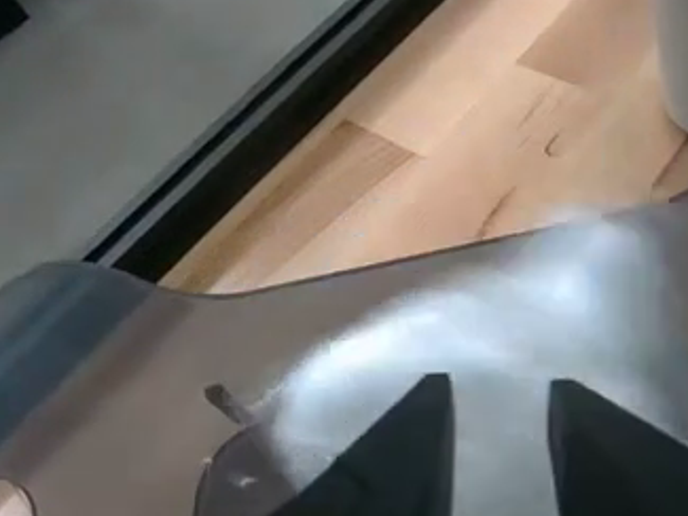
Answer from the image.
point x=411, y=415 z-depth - 0.089 m
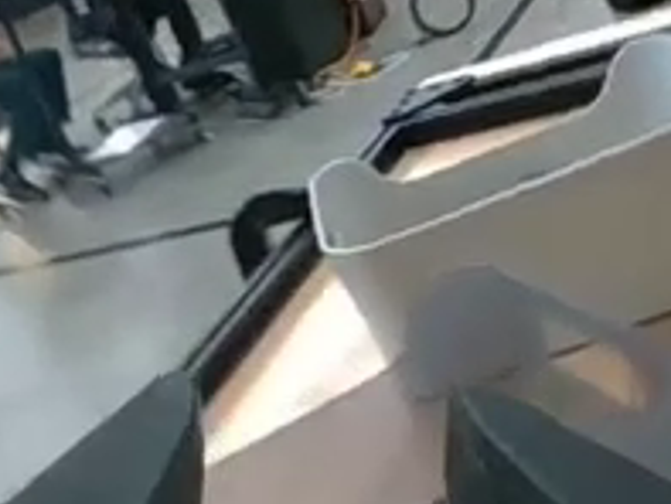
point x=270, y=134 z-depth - 3.785 m
